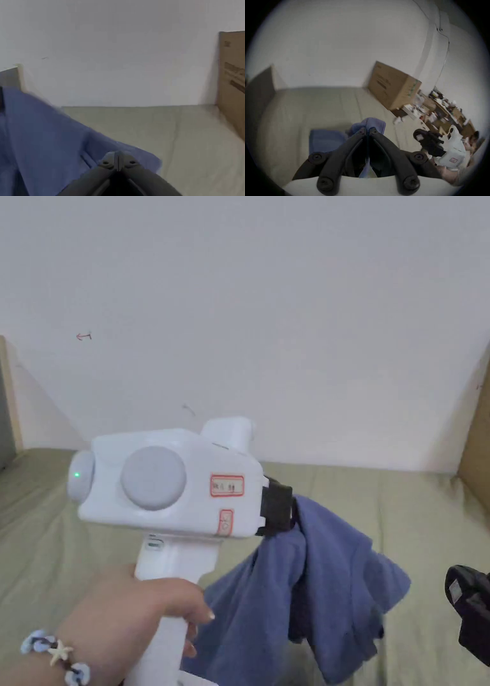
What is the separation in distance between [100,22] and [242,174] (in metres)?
1.12

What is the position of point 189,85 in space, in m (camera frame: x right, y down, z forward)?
(0.458, -0.082, 1.054)

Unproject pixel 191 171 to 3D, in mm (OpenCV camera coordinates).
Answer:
(247, 264, 521)

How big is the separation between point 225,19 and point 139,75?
70.6 cm

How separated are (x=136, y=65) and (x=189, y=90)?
1.323 feet

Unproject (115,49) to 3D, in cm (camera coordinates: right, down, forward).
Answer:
(-4.8, -32.5, 105.6)

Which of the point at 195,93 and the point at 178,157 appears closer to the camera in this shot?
the point at 178,157

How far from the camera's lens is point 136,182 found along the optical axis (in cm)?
7.6

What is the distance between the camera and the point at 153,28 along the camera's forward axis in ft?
3.19

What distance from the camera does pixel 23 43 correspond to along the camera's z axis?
1.15m

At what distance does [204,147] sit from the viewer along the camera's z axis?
63.6cm

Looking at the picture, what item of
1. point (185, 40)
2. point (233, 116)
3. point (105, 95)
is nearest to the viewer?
point (233, 116)

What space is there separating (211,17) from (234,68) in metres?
0.38

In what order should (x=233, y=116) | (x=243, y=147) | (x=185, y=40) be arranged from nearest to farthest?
(x=243, y=147), (x=233, y=116), (x=185, y=40)

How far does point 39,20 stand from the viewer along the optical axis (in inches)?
42.02

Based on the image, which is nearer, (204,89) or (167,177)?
(167,177)

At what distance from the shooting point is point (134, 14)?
0.96 m

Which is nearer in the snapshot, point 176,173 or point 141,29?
point 176,173

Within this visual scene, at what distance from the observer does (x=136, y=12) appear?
95.2cm

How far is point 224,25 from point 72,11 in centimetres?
104.5

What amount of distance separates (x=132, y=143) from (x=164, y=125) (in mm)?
232

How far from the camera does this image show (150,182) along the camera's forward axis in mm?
75

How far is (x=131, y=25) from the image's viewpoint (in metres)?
0.99
